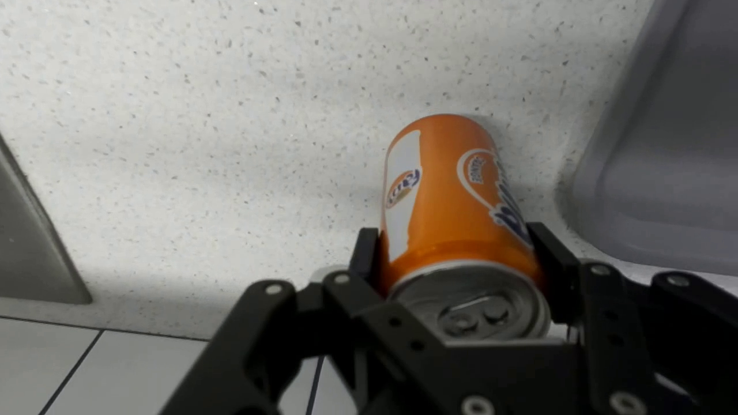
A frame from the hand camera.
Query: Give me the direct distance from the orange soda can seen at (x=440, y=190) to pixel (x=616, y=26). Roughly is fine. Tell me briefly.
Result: Straight line: 5 in.
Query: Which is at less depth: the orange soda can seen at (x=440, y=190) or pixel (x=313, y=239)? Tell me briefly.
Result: Should be the orange soda can seen at (x=440, y=190).
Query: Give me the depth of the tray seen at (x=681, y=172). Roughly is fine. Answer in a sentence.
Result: It's roughly 9 in from the lens.
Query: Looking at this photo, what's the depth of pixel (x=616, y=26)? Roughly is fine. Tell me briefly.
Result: Maybe 7 in.
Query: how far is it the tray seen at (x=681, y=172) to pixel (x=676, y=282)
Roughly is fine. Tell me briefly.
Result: Estimated: 5 in.
